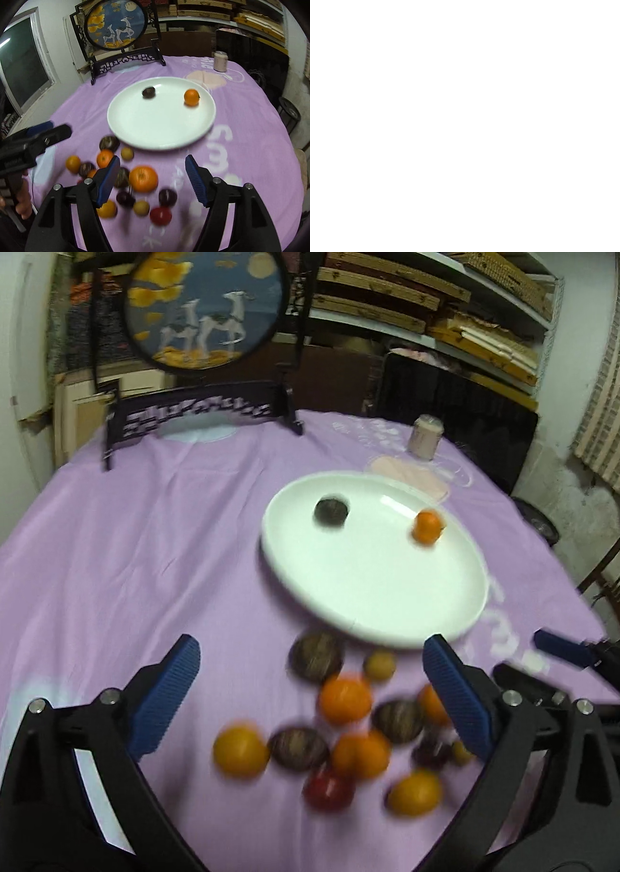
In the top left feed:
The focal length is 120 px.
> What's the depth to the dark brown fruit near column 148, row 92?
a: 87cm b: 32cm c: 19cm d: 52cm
b
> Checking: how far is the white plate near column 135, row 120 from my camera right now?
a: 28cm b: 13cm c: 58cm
a
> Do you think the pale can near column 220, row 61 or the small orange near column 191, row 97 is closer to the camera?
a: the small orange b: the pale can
a
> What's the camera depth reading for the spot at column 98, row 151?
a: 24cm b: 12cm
a
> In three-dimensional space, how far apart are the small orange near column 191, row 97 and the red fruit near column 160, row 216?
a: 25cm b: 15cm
a
